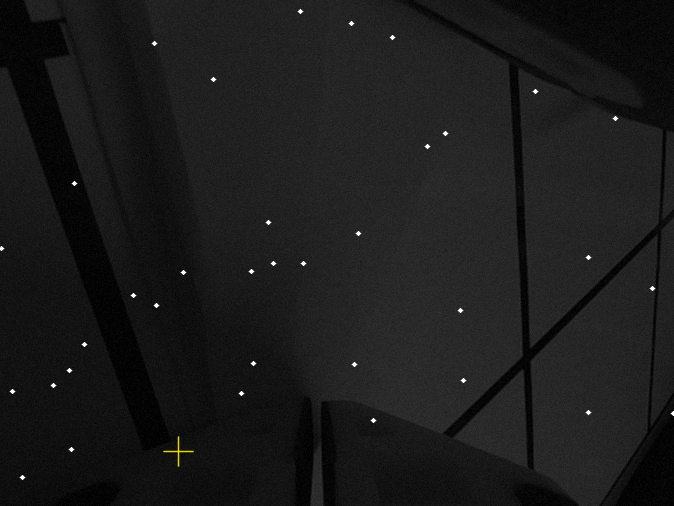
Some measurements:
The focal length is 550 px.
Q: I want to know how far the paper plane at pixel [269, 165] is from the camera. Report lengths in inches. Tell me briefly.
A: 3.2 inches from the camera.
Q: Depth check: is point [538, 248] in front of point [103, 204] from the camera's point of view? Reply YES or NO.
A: NO.
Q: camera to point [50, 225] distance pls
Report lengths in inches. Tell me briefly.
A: That's 2.5 inches.
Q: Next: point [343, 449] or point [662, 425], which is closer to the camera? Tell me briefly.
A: Point [343, 449] is closer.
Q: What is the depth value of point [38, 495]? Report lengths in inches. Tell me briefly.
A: About 2.7 inches from the camera.
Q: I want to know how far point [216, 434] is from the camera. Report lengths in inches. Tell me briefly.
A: Close to 3.1 inches.
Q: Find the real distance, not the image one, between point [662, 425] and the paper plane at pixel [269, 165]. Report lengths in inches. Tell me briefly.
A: The distance is about 10.6 inches.
